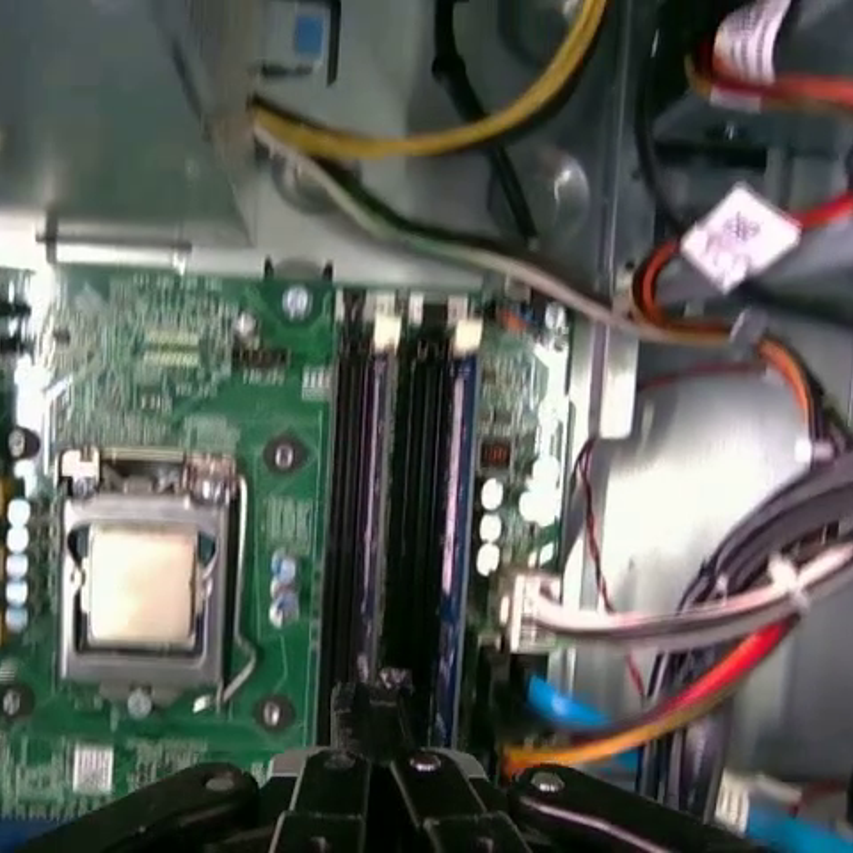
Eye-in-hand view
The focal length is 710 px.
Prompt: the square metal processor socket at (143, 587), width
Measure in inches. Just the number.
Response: 1.2

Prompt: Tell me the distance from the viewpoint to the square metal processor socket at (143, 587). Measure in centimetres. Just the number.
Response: 19.6

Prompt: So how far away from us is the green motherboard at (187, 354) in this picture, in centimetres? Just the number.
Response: 19.8

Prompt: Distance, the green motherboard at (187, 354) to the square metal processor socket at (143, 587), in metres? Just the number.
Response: 0.066

